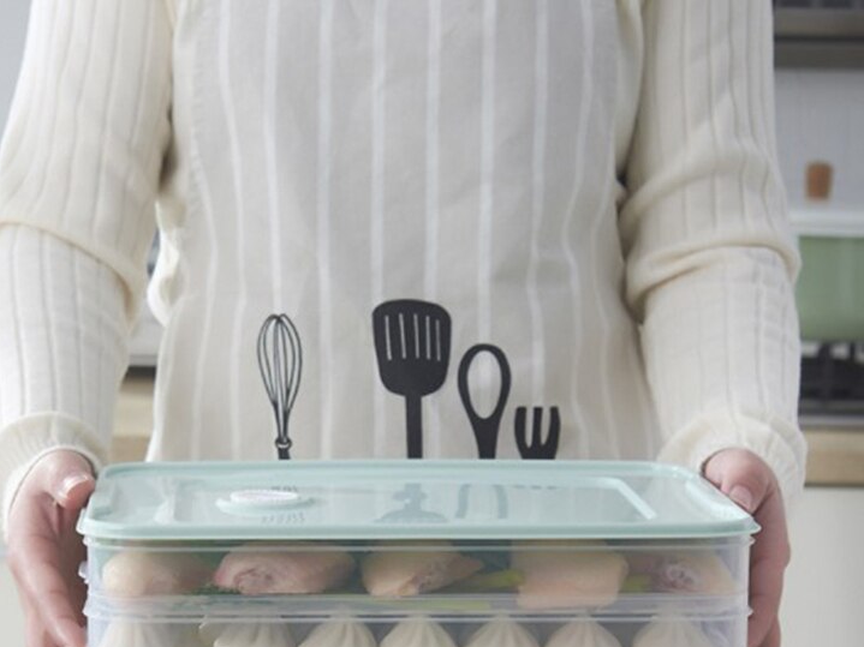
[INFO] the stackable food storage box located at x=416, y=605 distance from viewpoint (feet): 4.2
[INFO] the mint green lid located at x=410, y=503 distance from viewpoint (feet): 4.4
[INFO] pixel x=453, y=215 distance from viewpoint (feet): 5.5
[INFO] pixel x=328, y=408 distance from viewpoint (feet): 5.5
